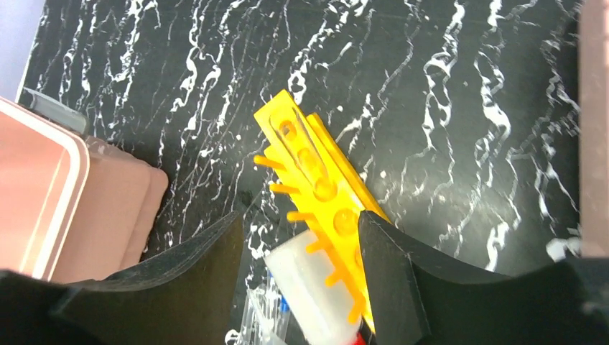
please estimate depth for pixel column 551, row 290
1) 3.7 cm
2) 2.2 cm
1)
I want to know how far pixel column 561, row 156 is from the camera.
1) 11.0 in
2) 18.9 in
1)
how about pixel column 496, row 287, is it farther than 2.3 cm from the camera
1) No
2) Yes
2)
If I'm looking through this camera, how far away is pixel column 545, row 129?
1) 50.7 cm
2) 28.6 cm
2)
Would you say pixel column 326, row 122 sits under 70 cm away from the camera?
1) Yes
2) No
1)
